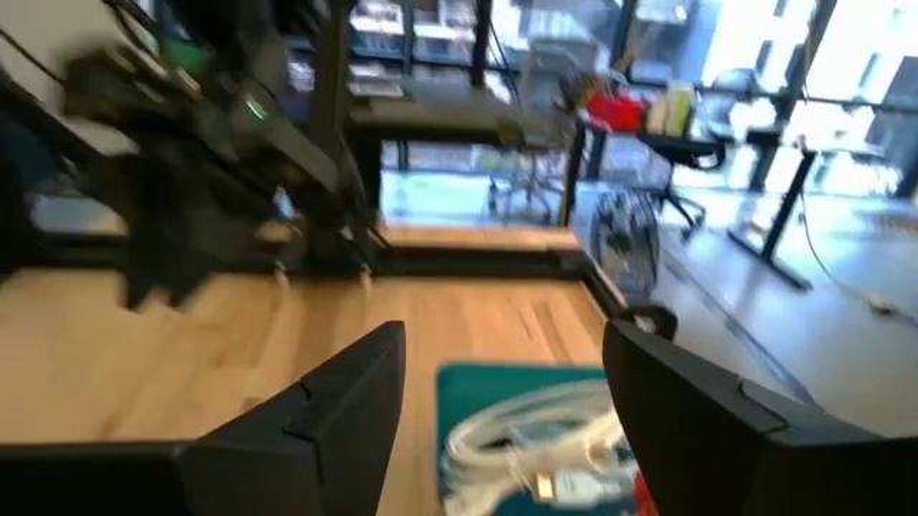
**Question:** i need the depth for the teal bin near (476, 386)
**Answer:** Approximately 37.5 centimetres.

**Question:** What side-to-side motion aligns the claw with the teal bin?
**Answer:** Close to 0.4 centimetres to the left.

